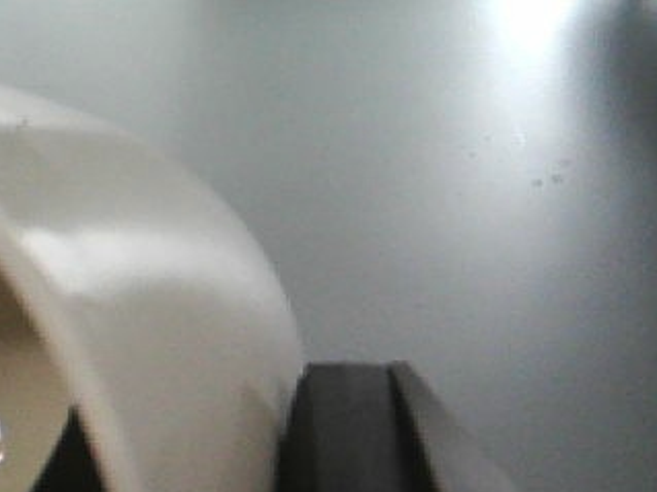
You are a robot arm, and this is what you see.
Input: If you measured straight from point (522,132) to point (174,353) with a ruler, what would you get in m? Reply in plain English.
Output: Looks like 1.96 m.
Input: If you measured straight from point (260,108) to point (394,488) with a ruler, what would you get in m? Reply in plain English.
Output: Looks like 2.04 m.
Input: If you measured straight from point (217,27) to point (19,359) with a ruler, what would you get in m? Reply in plain English.
Output: Looks like 2.32 m.
Input: Is point (394,488) or is point (217,27) the farther one from the camera? Reply in plain English.
Output: That's point (217,27).
Input: Tell me if point (19,359) is beyond 0.11 m from the camera.
Output: yes
Input: Please report how much more distance separates the camera from point (260,108) than from point (174,353). In m, please. Reply in plain English.
Output: Estimated 2.02 m.
Input: From the camera, how far is point (522,132) in m? Reply in plain English.
Output: Roughly 2.00 m from the viewpoint.
Input: What depth does the camera see point (649,416) at in m? Reply in plain English.
Output: 1.44 m, roughly.
